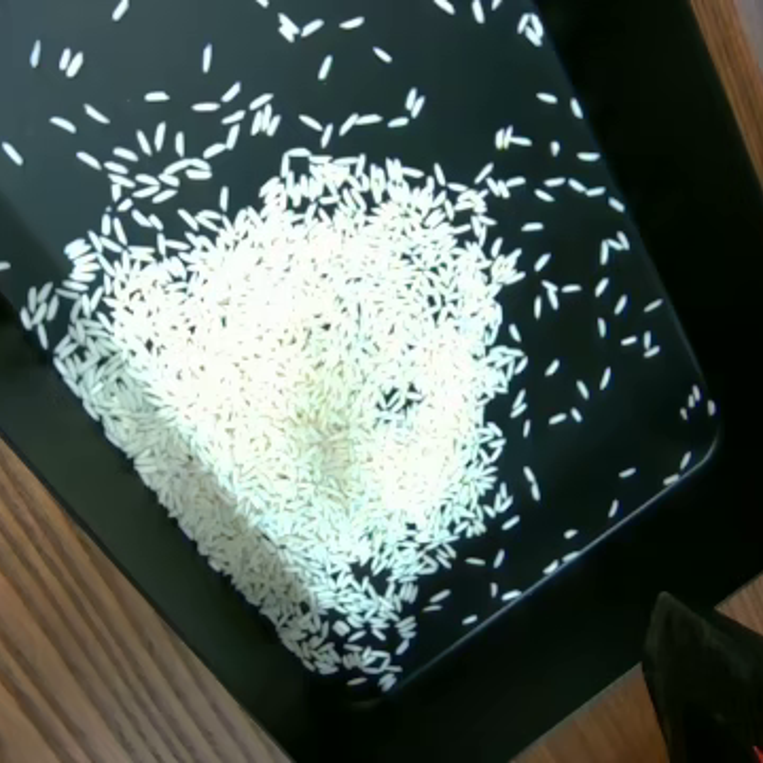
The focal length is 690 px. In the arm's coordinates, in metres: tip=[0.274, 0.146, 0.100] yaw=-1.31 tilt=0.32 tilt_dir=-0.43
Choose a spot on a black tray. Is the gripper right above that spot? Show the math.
Black tray: at (738, 511)
Going straight down, the gripper lands at: (238, 424)
Offset right in the image ~ 0.160 m
Offset up in the image ~ -0.033 m
Image right, in the arm's axes = (cos(yaw), sin(yaw)) = (cos(-1.31), sin(-1.31)) = (0.258, -0.966)
Image up, in the arm's axes = (-sin(yaw), cos(yaw)) = (0.966, 0.258)
Move = offset right * image right + offset up * image up = 0.160 * (0.258, -0.966) + (-0.033) * (0.966, 0.258) = (0.009, -0.163) m
New position = tip + move = (0.274, 0.146) + (0.009, -0.163) = (0.283, -0.017) m
Distance to move = sqrt(0.009**2 + (-0.163)**2) = 0.163 m
Lined up (within 0.02 m)? 0.163 >= 0.02, so no
